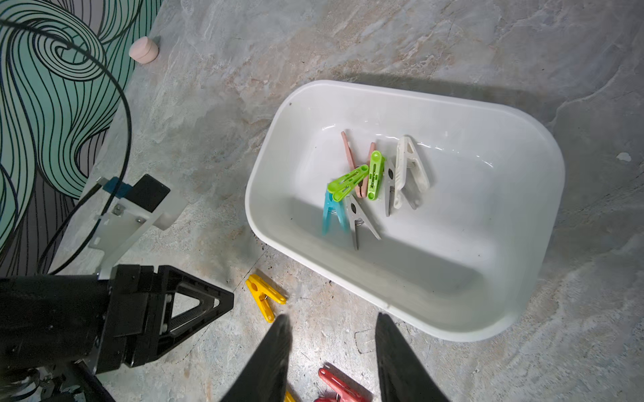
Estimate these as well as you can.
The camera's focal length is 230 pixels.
- lateral correction for the red clothespin seen at column 336, row 386: 0.3 inches right
- the green clothespin seen at column 340, row 186 distance from lens: 9.4 inches
- tool tip to the red clothespin seen at column 336, row 386 along axis: 2.3 inches
- distance from fingertips to the white clothespin seen at column 408, row 159: 7.6 inches
- L/R of the green clothespin seen at column 340, row 186 w.r.t. gripper: right
- up-down alignment to the red clothespin seen at column 336, row 386, tool frame: 6.3 inches down
